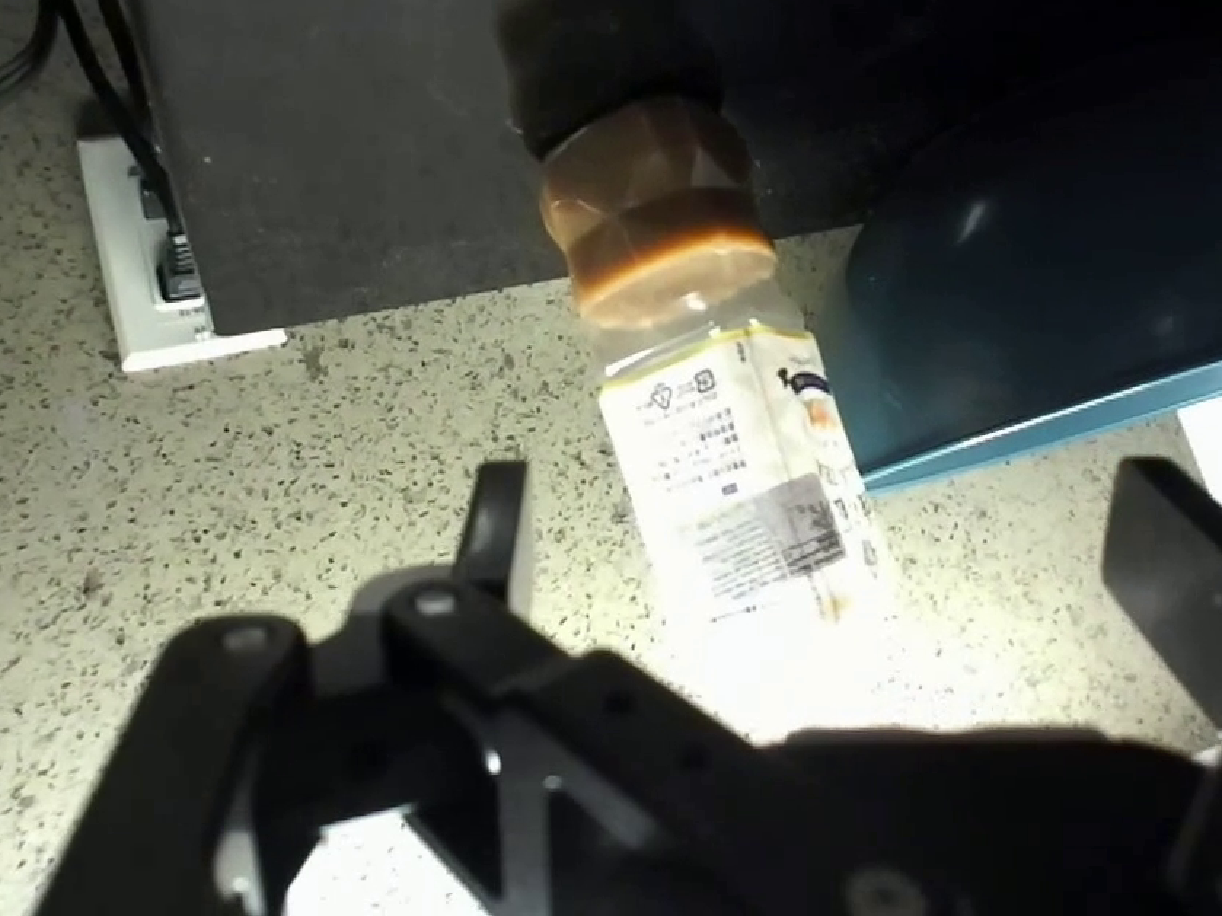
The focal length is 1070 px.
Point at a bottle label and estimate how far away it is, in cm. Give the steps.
Position in the image: (753, 510)
Opposite edges: (698, 346), (787, 614)
Size in pixels = √((787 − 698)² + (614 − 346)²) = 282 px
Real size ≈ 7.8 cm
Distance = focal length × real size / size in pixels = 1070 × 7.8 / 282 = 29.6 cm
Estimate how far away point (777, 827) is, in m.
0.075
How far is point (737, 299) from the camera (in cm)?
31.2
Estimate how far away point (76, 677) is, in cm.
43.4
